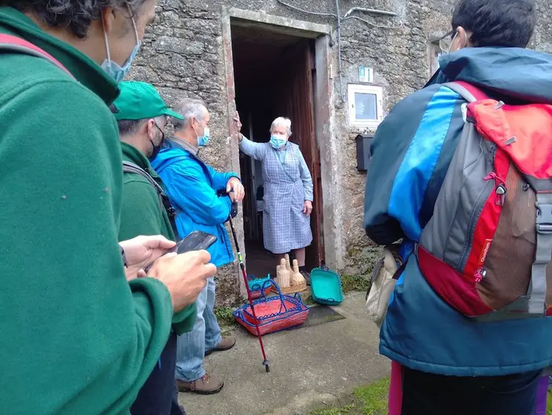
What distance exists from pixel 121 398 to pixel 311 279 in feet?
12.5

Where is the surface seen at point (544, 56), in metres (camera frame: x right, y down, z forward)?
(0.96, -0.54, 1.35)

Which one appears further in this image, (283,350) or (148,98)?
(283,350)

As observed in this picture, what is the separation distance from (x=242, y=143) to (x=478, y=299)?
368 cm

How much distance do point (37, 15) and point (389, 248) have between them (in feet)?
4.59

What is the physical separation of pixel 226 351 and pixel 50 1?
3035 mm

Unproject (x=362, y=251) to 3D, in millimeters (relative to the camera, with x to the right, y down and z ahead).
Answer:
(1105, 553, 4793)

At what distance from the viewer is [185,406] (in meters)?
2.58

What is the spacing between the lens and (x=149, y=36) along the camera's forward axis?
345 cm

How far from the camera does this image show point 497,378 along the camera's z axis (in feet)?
4.43

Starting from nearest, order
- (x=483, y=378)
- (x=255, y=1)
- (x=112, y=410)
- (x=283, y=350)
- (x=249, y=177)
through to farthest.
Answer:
(x=112, y=410) → (x=483, y=378) → (x=283, y=350) → (x=255, y=1) → (x=249, y=177)

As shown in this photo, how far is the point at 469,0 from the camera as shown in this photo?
58.4 inches

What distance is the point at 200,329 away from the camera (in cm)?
260

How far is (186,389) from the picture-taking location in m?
2.76

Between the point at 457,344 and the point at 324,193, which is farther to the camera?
the point at 324,193

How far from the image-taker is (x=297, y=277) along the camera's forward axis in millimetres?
4449

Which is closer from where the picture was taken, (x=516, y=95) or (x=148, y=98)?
(x=516, y=95)

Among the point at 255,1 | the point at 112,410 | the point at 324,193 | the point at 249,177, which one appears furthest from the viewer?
the point at 249,177

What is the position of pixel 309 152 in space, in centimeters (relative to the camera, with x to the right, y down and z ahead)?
(43, -71, 487)

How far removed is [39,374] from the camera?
54 cm

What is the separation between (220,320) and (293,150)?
218cm

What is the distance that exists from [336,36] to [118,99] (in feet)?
11.0

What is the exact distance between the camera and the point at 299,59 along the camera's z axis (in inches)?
195
